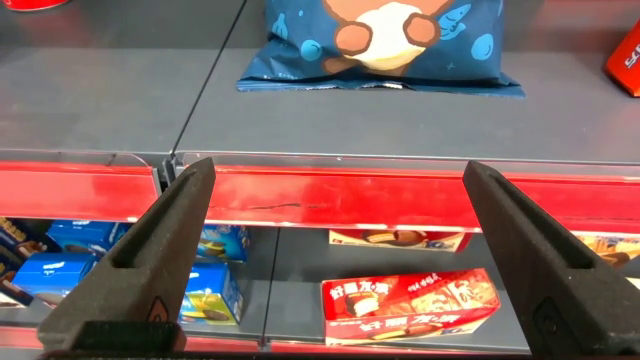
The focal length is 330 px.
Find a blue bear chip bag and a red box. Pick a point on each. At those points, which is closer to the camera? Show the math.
Blue bear chip bag: pixel (347, 44), depth ~ 22.1 cm
Red box: pixel (432, 304), depth ~ 45.4 cm
Compare the depths: 22.1 < 45.4
Answer: blue bear chip bag
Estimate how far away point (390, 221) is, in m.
0.22
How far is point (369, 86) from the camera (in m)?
0.25
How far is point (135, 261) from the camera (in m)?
0.08
